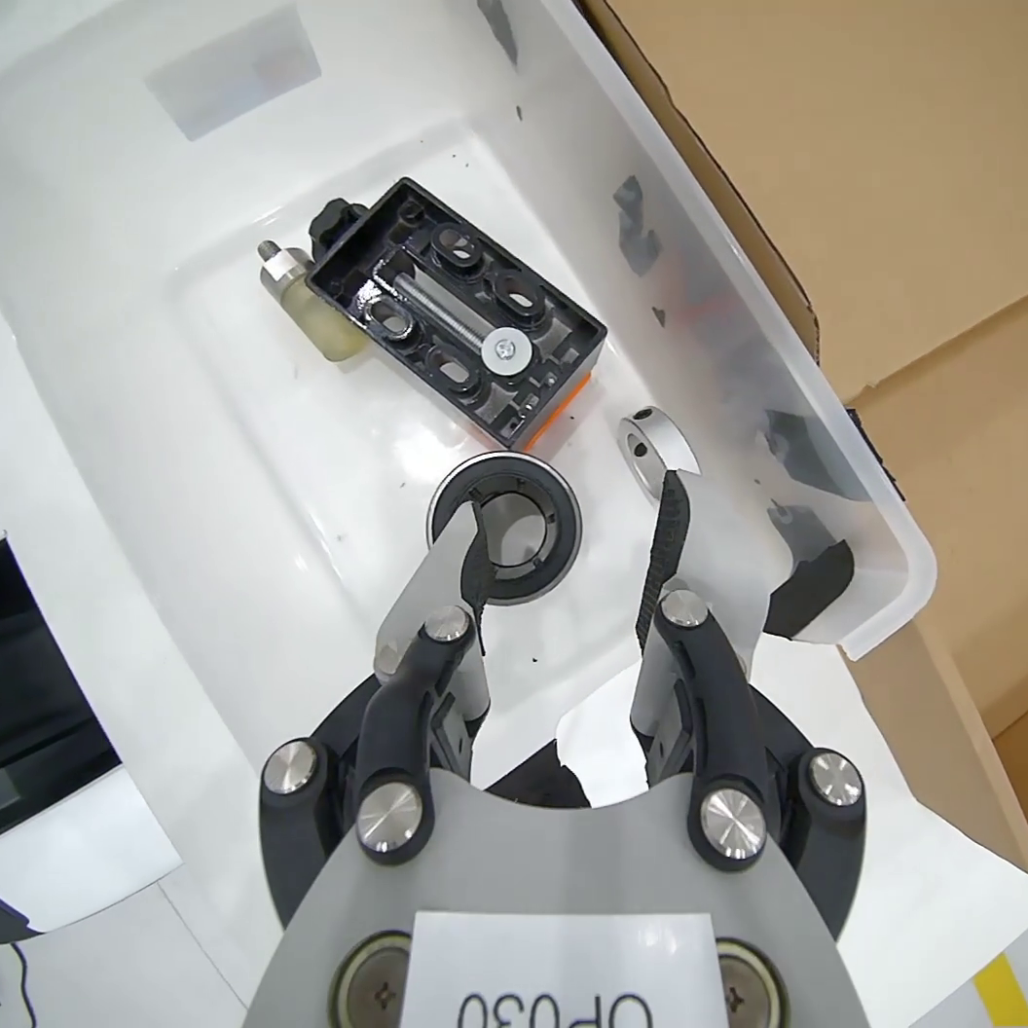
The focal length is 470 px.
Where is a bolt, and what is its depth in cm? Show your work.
Position in the image: (306, 296)
Opposite edges: (262, 242), (355, 354)
Size in pixels = √((355 - 262)² + (354 - 242)²) = 146 px
Physical size ≈ 6.7 cm
Distance = focal length × physical size / size in pixels = 470 × 6.7 / 146 = 21.6 cm
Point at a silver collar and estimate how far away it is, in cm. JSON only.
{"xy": [655, 447], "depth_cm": 18.1}
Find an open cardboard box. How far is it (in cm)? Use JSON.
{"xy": [958, 243], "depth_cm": 18.0}
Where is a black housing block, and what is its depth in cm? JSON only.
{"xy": [458, 335], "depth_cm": 18.4}
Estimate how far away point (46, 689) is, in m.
0.418
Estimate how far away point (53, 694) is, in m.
0.420
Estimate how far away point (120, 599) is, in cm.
20.8
